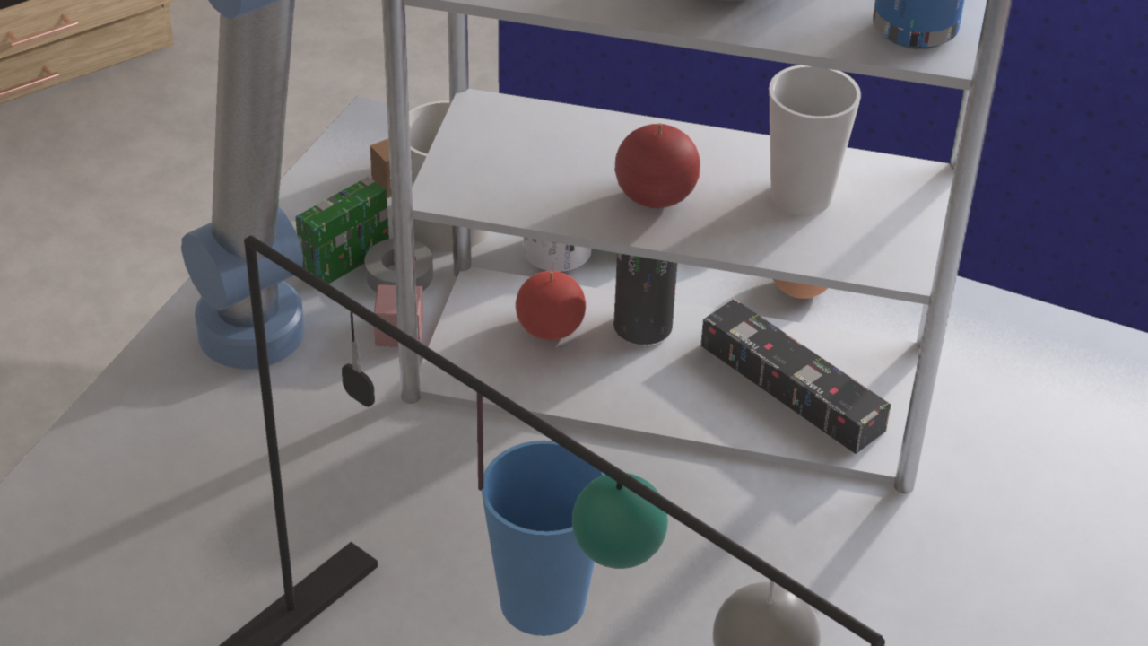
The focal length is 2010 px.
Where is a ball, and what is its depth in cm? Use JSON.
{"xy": [617, 524], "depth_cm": 115.6}
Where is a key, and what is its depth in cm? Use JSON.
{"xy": [358, 379], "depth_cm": 130.4}
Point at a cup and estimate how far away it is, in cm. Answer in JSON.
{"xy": [534, 559], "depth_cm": 126.3}
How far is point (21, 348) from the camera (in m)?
2.907
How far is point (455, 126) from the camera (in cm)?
168.7
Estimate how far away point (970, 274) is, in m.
2.330
